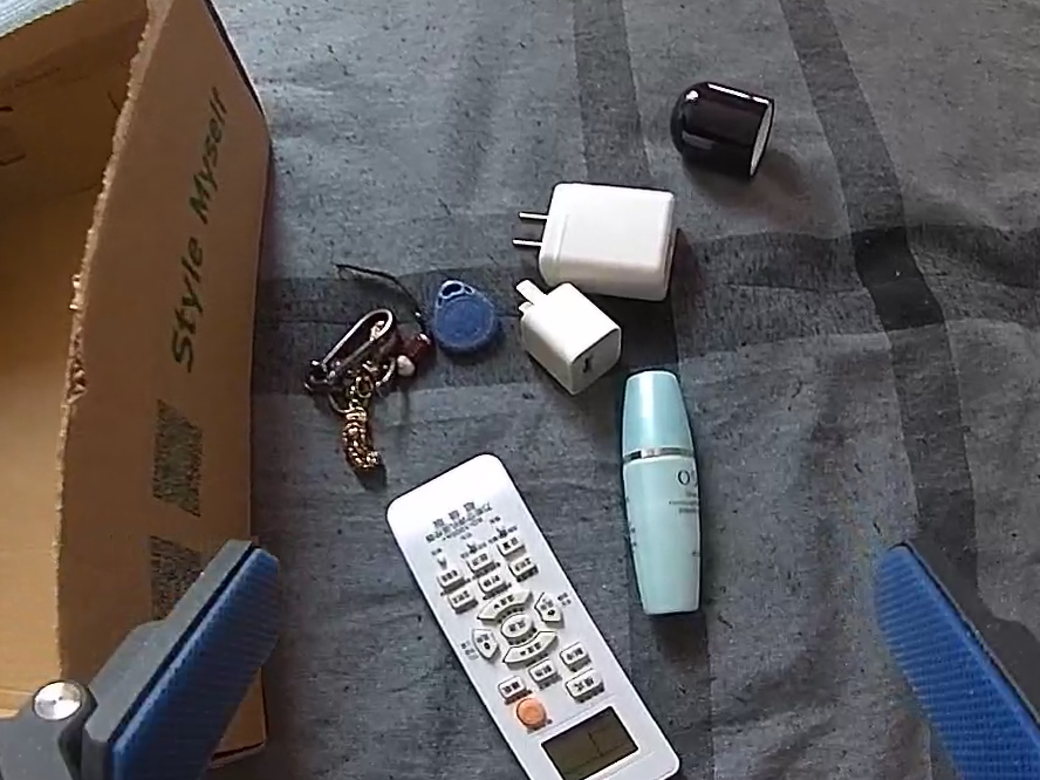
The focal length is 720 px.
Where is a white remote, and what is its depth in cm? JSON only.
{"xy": [532, 638], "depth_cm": 23.0}
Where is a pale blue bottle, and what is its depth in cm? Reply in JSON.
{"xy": [661, 494], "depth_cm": 24.4}
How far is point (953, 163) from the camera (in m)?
0.318
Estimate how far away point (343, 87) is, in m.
0.349
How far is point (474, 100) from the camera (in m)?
0.340
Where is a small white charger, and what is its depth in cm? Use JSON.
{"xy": [570, 336], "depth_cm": 26.7}
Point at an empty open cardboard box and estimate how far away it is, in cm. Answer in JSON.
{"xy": [178, 275], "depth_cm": 22.8}
